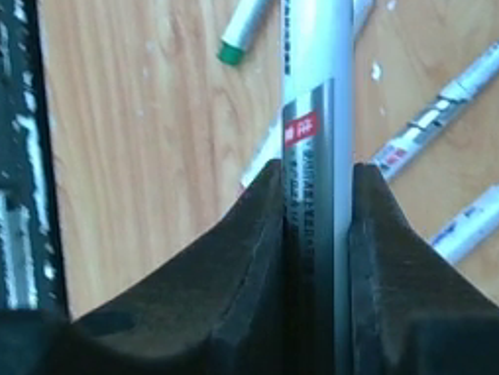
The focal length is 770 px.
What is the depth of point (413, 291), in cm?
8.5
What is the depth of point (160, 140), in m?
0.308
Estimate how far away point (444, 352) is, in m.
0.034
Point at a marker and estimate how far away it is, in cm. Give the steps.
Position in the image: (317, 69)
Endpoints: (281, 35), (354, 35)
Span in pixels = 354 - 281 = 73 px
True span: about 1.0 cm
Distance from the camera = focal length * true span / span in pixels = 770 * 1.0 / 73 = 10.5 cm
